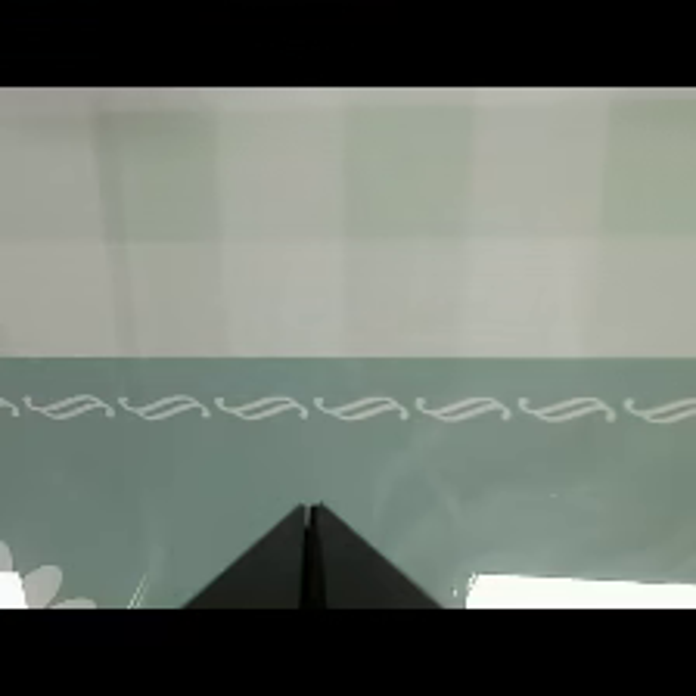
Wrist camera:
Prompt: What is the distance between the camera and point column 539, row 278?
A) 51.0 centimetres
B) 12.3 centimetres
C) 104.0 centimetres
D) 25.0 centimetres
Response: D

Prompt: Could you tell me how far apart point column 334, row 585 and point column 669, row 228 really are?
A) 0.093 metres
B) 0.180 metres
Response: B

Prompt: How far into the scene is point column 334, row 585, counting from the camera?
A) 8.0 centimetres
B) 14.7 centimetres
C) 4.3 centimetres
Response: B

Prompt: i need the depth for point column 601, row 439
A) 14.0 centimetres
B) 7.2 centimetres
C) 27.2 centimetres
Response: C

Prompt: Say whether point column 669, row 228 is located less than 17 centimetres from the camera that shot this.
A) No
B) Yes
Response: A

